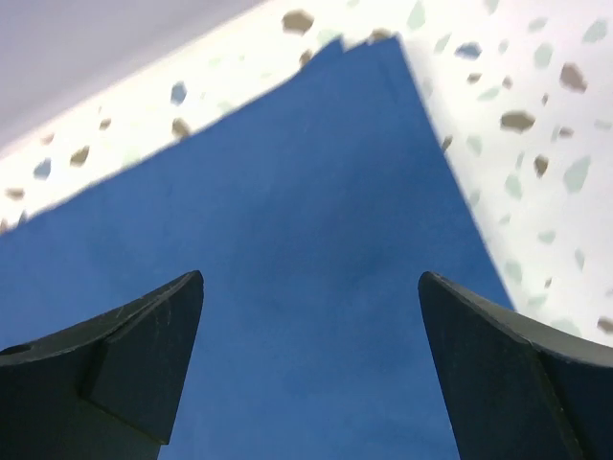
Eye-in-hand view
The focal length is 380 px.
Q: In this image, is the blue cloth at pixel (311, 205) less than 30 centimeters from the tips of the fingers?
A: Yes
